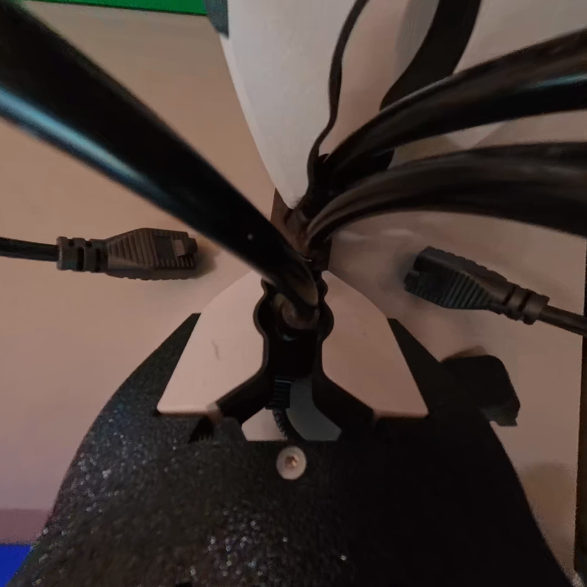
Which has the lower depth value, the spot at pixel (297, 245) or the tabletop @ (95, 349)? The spot at pixel (297, 245)
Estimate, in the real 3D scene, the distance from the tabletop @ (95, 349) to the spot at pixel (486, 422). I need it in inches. About 8.6 inches
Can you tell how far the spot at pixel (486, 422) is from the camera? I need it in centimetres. About 6.0 centimetres
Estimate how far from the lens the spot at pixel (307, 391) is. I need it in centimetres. About 16.8 centimetres
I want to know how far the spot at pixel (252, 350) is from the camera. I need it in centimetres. About 7.9 centimetres
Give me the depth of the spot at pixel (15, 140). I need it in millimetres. About 180 millimetres
